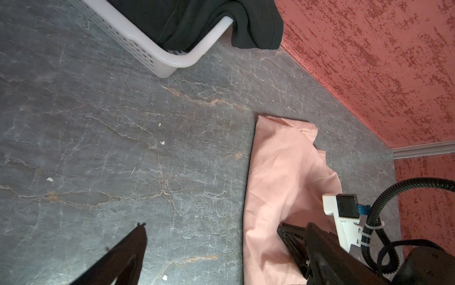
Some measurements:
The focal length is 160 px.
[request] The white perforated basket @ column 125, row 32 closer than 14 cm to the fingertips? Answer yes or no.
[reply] No.
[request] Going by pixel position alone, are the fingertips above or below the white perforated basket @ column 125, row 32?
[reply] Below.
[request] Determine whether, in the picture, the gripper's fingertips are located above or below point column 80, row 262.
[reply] Above.
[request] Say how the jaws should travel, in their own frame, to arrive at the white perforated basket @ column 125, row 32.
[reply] Left: 10.3 cm, up: 10.8 cm, forward: 13.9 cm.
